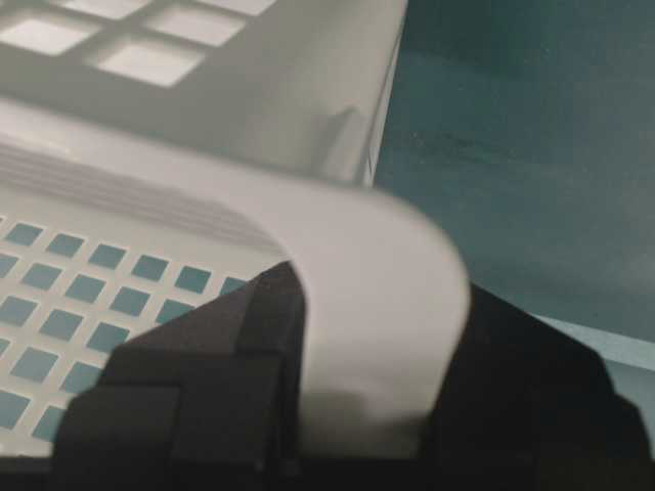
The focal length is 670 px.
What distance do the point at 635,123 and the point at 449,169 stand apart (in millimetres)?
55

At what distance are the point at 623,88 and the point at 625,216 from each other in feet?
0.131

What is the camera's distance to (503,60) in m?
0.194

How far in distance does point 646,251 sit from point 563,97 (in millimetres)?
57

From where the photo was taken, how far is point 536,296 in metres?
0.228

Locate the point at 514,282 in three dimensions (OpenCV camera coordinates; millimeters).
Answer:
(65, 10, 228)

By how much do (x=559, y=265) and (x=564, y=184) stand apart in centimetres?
2.9

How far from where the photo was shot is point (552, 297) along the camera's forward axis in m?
0.226

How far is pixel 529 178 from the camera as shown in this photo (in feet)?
0.679

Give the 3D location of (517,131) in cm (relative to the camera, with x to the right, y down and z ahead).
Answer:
(5.9, -3.8, 20.2)

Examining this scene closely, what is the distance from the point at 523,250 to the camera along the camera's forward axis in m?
0.220

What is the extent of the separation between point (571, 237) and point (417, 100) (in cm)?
6.6

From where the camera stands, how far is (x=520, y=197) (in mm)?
211

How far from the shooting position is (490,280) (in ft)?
0.760

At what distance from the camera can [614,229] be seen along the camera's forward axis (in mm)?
208

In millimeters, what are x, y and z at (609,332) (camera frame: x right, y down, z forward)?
(98, 27, 227)

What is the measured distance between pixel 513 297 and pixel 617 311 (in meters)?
0.034

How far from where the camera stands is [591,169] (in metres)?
0.201
